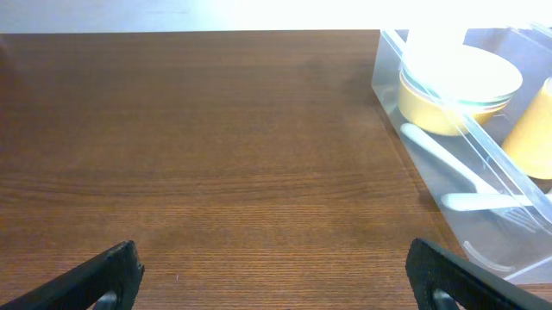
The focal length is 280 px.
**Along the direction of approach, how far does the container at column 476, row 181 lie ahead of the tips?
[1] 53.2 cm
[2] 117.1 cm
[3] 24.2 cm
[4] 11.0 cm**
[4] 11.0 cm

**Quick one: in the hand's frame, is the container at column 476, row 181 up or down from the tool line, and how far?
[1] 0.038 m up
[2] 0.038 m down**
[2] 0.038 m down

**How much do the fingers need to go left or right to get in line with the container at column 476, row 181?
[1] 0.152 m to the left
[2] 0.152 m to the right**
[2] 0.152 m to the right

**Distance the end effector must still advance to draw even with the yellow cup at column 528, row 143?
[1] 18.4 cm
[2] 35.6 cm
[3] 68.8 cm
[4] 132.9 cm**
[1] 18.4 cm

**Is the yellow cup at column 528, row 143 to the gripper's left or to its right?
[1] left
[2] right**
[2] right

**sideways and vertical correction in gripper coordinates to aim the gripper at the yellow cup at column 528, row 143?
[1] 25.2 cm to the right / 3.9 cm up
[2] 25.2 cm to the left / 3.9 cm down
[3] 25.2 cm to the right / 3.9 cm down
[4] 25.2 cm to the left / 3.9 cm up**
[3] 25.2 cm to the right / 3.9 cm down

